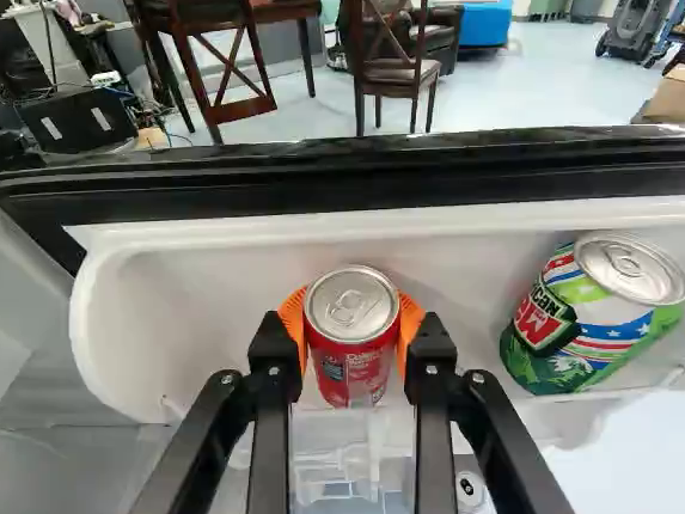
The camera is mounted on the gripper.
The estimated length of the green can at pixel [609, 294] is 118 millimetres.
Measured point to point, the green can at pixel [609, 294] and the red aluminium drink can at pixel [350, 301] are 130 millimetres apart.
